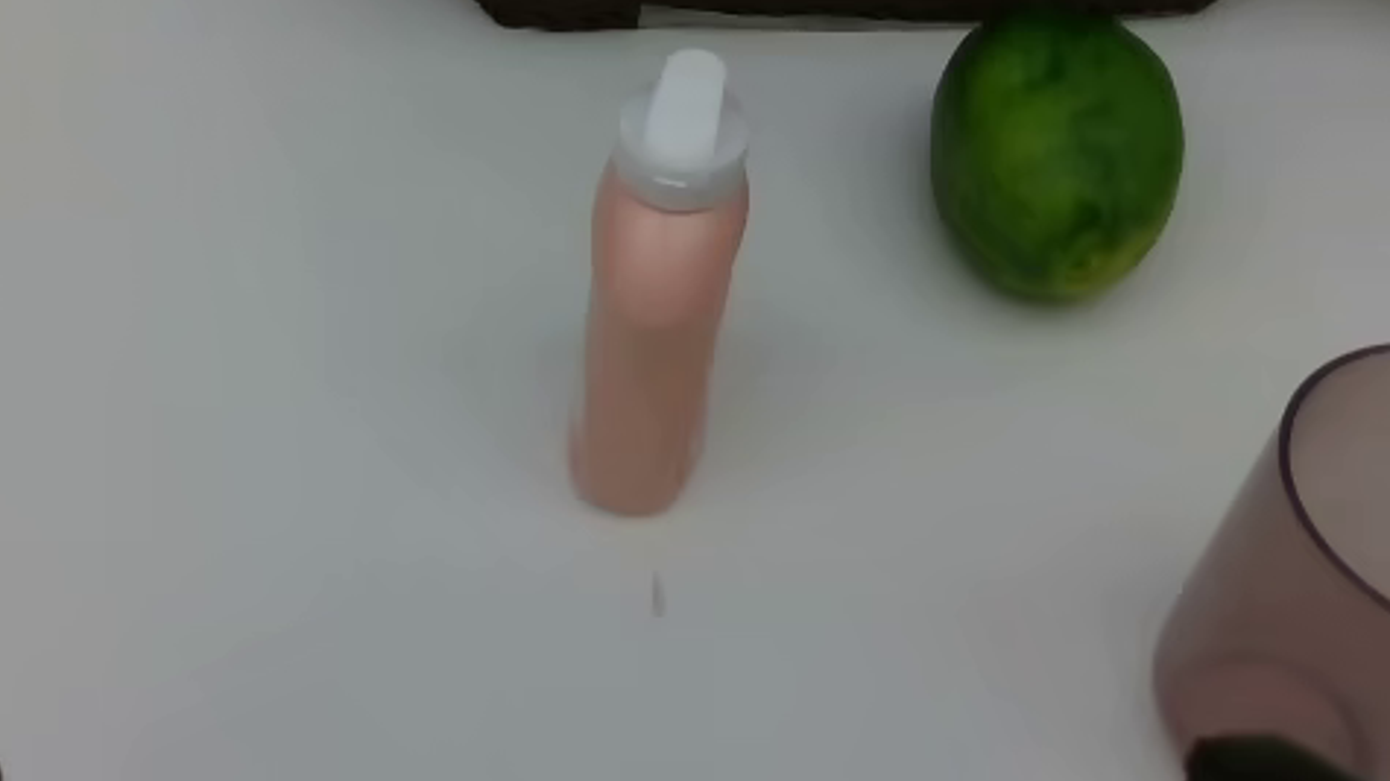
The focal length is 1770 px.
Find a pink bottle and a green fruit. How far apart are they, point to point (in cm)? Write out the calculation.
Pink bottle: pixel (674, 191), depth ≈ 35.1 cm
Green fruit: pixel (1057, 124), depth ≈ 44.5 cm
Difference in the image plane ≈ 10.6 cm
Depth difference = 44.5 - 35.1 = 9.4 cm
Total distance = √(difference in the image plane² + depth difference²) = √(10.6² + 9.4²) = 14.2 cm
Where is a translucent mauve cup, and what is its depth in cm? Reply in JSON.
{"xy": [1318, 621], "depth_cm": 33.1}
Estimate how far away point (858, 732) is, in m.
0.41
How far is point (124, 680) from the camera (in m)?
0.40
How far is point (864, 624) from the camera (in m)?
0.42
